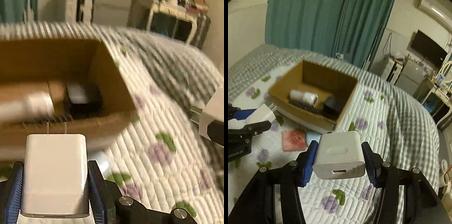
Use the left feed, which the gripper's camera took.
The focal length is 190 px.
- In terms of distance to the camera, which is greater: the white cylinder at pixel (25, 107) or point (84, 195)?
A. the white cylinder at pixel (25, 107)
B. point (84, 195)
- A
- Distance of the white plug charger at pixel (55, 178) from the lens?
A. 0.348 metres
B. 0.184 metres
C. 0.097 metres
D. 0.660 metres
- C
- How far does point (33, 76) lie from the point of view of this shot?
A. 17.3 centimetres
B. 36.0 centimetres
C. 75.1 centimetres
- B
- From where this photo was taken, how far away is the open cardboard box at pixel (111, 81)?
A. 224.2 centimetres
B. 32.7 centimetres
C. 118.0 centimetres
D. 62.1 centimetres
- B
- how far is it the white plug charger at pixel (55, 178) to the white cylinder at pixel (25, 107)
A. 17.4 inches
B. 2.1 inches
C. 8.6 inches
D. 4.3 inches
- C
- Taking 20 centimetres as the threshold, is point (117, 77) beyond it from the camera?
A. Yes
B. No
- A
